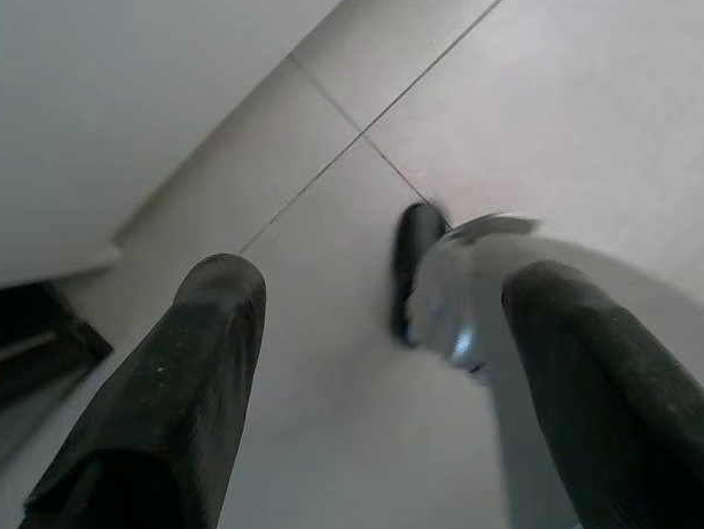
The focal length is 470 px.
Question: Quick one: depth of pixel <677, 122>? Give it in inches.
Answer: It's 22.2 inches away.

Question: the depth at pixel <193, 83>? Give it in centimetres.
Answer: Approximately 40.3 centimetres.

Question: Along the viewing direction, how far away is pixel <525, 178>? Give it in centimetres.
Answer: That's 58.3 centimetres.

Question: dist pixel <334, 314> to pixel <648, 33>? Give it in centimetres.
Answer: About 51.4 centimetres apart.

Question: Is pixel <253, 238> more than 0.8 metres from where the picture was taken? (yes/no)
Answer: no

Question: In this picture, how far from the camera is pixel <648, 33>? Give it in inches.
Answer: It's roughly 21.8 inches from the lens.

